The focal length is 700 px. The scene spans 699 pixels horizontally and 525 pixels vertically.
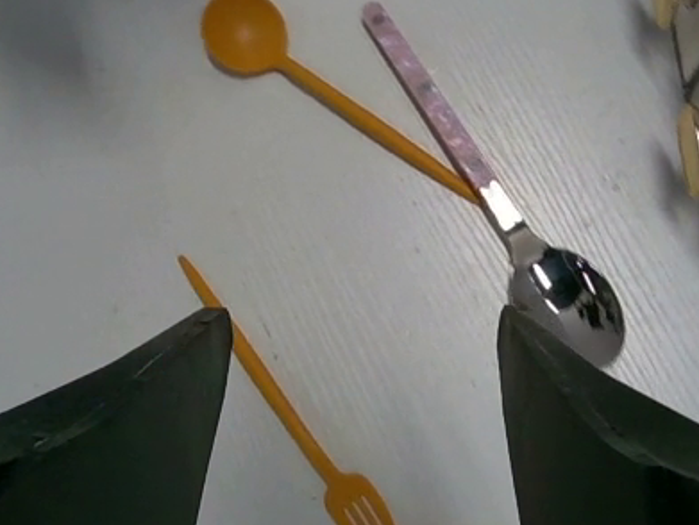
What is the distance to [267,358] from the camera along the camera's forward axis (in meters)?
0.336

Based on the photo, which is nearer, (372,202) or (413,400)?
(413,400)

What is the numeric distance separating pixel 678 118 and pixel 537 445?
0.767 feet

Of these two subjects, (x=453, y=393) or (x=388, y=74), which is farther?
(x=388, y=74)

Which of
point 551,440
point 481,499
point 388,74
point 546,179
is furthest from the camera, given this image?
point 388,74

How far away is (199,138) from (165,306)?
0.087 meters

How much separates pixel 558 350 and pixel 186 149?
11.20 inches

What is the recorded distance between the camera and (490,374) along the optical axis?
1.034ft

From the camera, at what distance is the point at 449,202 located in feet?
1.095

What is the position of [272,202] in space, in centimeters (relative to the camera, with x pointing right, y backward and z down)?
(-3.8, -35.0, -3.0)

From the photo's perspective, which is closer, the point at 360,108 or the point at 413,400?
the point at 413,400

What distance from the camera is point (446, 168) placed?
33.4 centimetres

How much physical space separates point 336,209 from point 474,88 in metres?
0.091

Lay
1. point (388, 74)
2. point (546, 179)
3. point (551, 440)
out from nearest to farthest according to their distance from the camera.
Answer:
point (551, 440) → point (546, 179) → point (388, 74)

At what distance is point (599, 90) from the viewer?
33.1cm

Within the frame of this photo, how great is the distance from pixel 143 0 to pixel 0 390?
0.218 metres

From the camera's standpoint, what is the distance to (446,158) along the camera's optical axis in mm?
338

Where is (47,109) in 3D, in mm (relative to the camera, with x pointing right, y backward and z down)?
(-162, -384, -83)

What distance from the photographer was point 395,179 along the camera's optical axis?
0.341 m

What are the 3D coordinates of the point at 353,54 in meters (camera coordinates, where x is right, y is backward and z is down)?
(0.002, -0.358, -0.107)

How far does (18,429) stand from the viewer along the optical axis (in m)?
0.086

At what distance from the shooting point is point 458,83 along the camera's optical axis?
34.4 centimetres

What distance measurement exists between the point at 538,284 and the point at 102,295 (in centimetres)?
21.3
